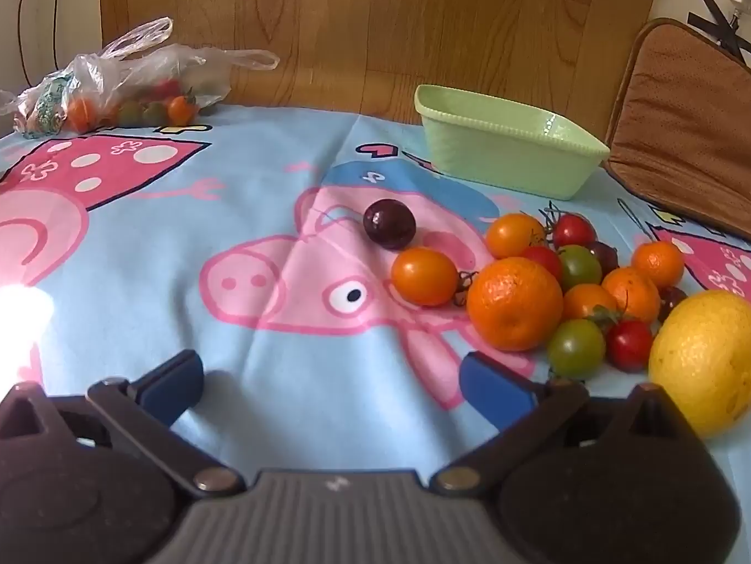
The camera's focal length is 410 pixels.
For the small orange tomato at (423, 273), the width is 3.1 cm.
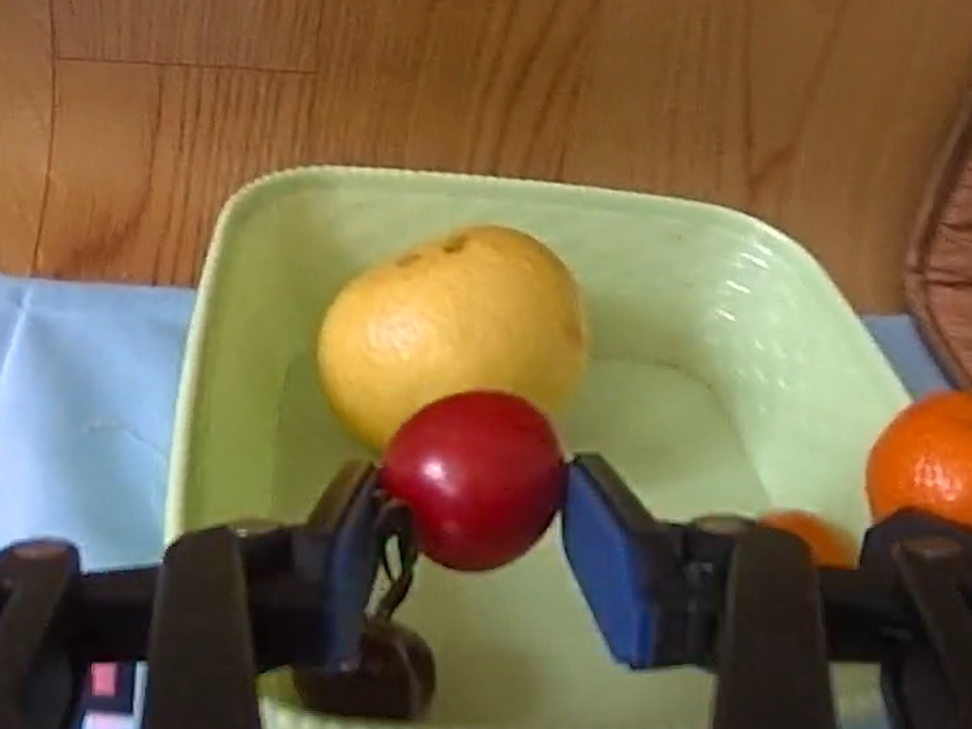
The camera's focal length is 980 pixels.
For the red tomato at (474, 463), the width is 2.5 cm.
